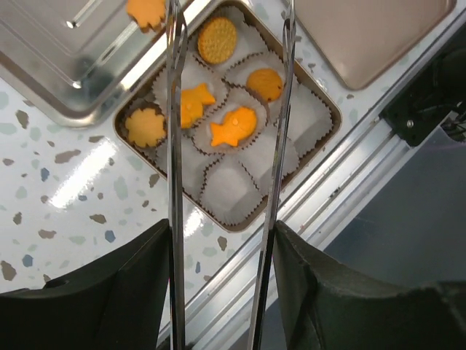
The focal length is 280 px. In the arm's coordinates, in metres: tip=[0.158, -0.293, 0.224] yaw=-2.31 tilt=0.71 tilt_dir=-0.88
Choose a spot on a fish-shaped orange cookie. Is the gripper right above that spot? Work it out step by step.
Fish-shaped orange cookie: at (240, 122)
Going straight down, the gripper lands at: (209, 177)
Gap right in the image ≈ 0.038 m
Gap up in the image ≈ 0.063 m
Image right, in the arm's axes = (cos(yaw), sin(yaw)) = (cos(-2.31), sin(-2.31)) = (-0.674, -0.739)
Image up, in the arm's axes = (-sin(yaw), cos(yaw)) = (0.739, -0.674)
Move = gap right × image right + gap up × image up = 0.038 × (-0.674, -0.739) + 0.063 × (0.739, -0.674) = (0.021, -0.071) m
New position = tip + move = (0.158, -0.293) + (0.021, -0.071) = (0.179, -0.364) m
Distance to move = √(0.021² + (-0.071)²) = 0.074 m
Lined up (within 0.02 m)? 0.074 ≥ 0.02, so no
